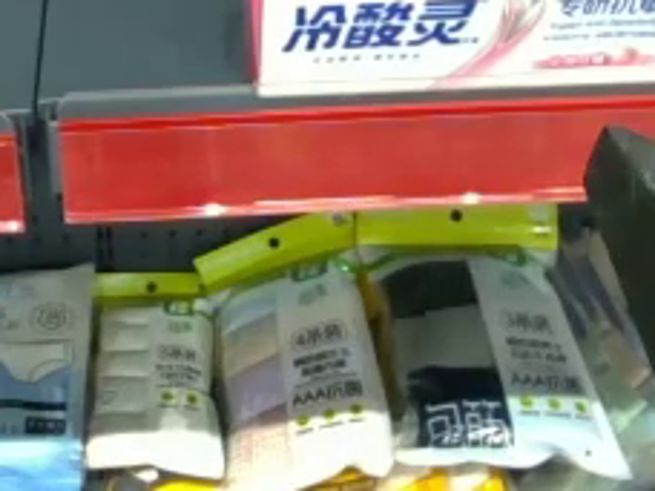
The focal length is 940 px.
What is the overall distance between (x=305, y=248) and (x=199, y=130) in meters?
0.391

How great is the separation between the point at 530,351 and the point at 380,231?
0.138 m

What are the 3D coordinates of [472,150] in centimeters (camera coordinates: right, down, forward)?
(5.4, -3.7, 37.7)

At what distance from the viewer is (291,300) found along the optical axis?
27.57 inches

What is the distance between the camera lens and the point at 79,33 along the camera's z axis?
0.370m

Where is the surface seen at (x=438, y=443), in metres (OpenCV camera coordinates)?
(0.071, 0.135, 0.671)

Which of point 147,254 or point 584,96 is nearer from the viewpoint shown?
point 584,96

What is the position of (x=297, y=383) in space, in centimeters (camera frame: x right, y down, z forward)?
(-2.4, 9.5, 65.8)

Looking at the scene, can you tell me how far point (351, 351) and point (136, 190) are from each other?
0.329 meters

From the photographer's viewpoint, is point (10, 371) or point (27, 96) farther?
point (10, 371)

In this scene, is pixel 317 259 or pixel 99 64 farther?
pixel 317 259

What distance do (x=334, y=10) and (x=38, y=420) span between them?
0.432 metres

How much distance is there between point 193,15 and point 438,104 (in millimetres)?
107

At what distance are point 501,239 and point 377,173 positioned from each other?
1.347ft

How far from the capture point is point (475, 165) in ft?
1.249

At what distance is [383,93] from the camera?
0.363 m

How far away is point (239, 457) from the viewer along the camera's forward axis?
0.655 m

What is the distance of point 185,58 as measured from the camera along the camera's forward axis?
0.363 m

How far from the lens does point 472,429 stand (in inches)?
26.65

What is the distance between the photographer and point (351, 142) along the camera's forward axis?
367 mm

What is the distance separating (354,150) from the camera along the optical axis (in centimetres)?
36.9
